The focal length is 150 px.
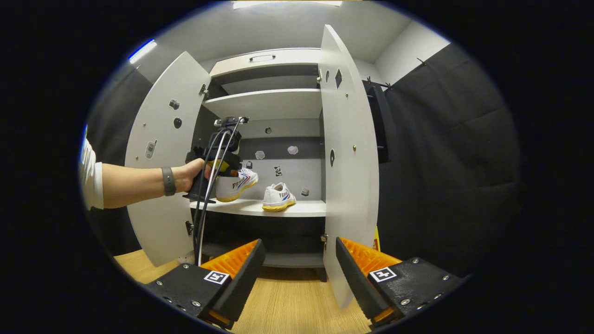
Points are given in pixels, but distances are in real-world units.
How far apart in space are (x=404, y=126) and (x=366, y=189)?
3.110ft

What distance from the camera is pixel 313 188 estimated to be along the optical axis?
0.633 meters

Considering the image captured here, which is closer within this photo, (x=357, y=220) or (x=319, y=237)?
(x=357, y=220)

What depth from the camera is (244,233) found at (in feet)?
2.015

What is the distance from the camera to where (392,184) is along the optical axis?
768 mm

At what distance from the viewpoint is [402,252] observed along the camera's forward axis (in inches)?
24.72

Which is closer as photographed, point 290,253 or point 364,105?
point 364,105

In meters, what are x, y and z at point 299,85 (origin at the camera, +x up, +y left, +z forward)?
(0.460, -0.009, 0.594)

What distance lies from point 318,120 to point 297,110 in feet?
0.417

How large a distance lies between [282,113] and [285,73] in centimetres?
21.0

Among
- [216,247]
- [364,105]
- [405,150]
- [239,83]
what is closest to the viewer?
[364,105]

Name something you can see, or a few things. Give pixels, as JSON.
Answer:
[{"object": "strip light", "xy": [141, 50]}, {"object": "light wooden floor", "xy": [297, 301]}, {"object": "pale ceiling", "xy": [260, 28]}, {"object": "plain white wall", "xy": [408, 46]}]

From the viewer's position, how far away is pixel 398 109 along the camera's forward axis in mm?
794

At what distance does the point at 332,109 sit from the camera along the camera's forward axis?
0.979 feet

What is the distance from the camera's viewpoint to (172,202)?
0.326 m

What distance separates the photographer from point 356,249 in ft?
0.367

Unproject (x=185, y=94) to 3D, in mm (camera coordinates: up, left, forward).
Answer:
(287, 375, 320)

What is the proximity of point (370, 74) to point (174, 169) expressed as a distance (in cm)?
228.3
